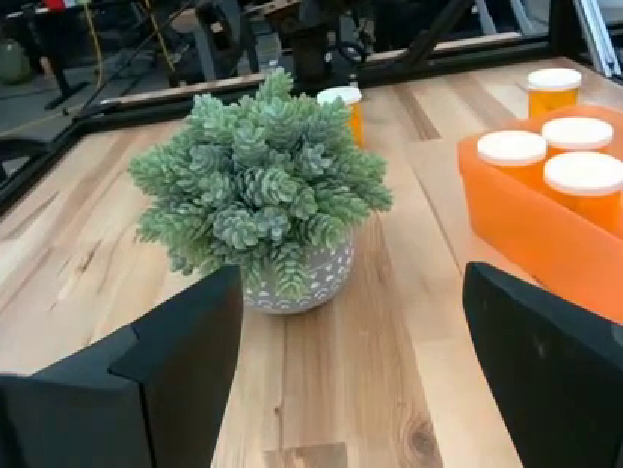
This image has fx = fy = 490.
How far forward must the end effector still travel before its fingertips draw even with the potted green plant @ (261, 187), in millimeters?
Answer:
147
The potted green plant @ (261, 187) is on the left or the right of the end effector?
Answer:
left
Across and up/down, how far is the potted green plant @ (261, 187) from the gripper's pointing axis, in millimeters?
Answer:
left by 38 and down by 26
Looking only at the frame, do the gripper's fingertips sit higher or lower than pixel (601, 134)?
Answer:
lower
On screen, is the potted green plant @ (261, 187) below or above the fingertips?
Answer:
above
